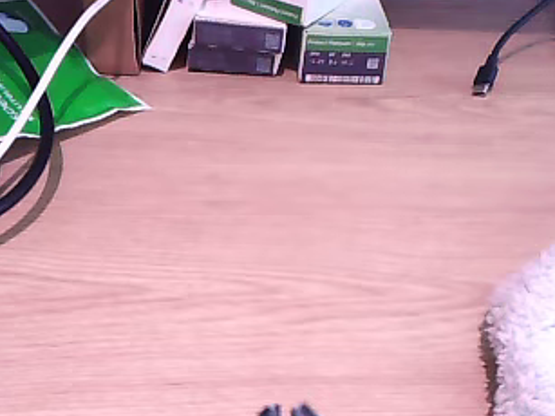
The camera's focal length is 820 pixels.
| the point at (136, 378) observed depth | 0.279m. |
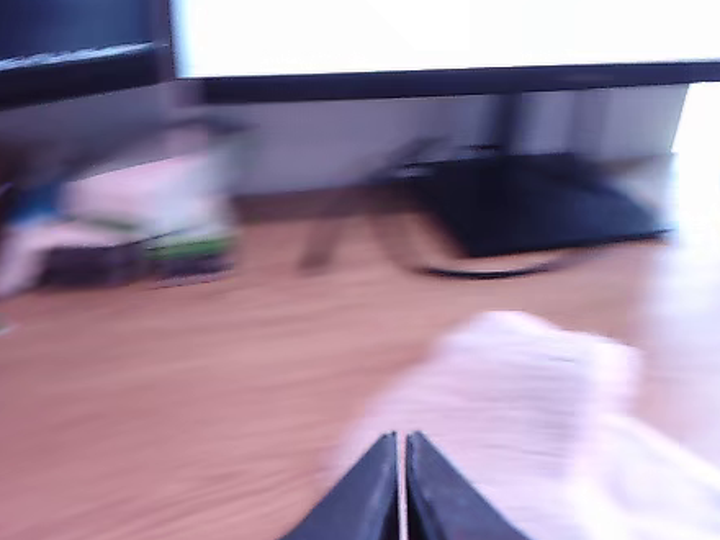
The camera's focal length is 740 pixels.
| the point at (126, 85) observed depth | 0.434m. |
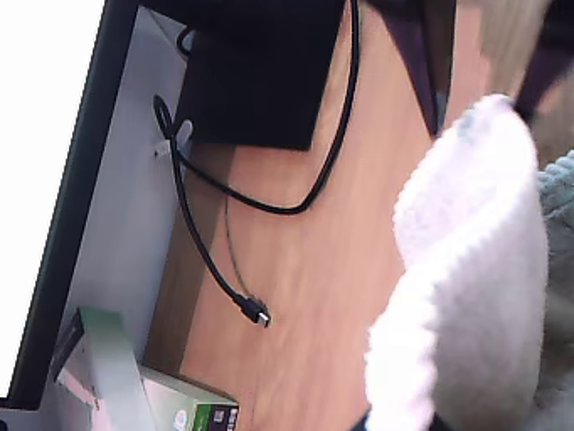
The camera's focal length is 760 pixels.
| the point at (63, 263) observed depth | 0.434m. |
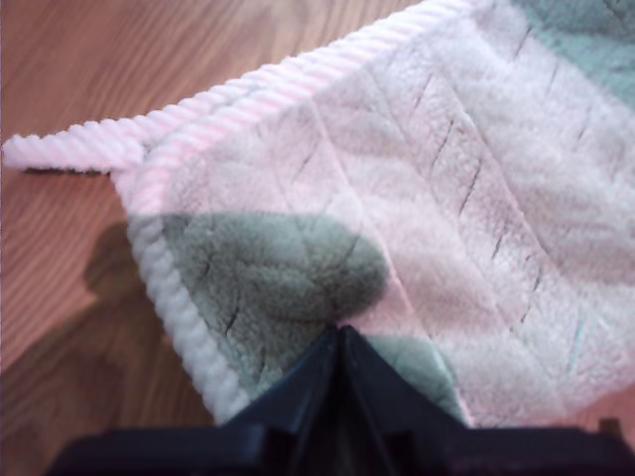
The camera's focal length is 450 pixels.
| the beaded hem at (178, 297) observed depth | 0.137m. |
